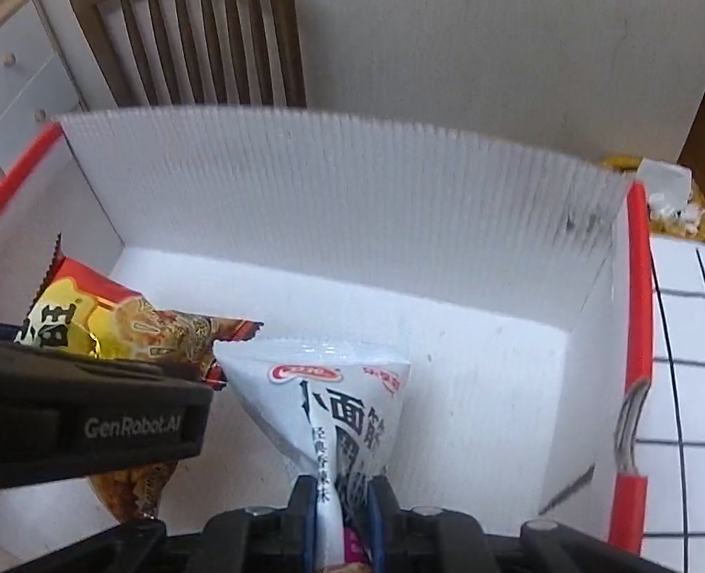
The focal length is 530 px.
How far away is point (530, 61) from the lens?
0.90m

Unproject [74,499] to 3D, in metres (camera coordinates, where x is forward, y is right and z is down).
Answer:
(0.225, -0.143, 0.104)

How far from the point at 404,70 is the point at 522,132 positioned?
0.28 m

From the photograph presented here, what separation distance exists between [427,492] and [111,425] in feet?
0.52

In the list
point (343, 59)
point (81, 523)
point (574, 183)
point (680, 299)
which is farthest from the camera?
point (343, 59)

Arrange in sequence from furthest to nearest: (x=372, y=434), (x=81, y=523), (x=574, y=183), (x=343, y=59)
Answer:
(x=343, y=59), (x=81, y=523), (x=574, y=183), (x=372, y=434)

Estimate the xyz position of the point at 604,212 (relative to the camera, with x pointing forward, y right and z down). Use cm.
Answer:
(19.5, 10.1, -3.3)

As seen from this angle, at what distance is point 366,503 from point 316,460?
1.7 cm

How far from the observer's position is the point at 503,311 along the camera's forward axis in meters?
0.27

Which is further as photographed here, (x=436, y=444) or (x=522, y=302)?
(x=522, y=302)

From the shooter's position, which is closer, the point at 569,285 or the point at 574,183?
the point at 574,183

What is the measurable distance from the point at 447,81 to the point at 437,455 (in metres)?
0.88

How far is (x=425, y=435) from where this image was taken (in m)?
0.24

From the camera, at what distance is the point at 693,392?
0.24 m

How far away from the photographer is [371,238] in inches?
10.03

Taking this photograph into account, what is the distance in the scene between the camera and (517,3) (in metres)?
0.80

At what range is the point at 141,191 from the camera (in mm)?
272

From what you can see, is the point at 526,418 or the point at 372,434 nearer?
the point at 372,434

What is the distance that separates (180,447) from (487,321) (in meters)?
0.18

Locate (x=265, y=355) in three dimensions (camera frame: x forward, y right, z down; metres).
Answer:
(0.156, -0.026, 0.020)

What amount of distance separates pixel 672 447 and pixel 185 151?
28.2cm

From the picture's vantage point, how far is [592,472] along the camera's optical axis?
0.15 metres

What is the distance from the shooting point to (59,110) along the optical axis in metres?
0.91
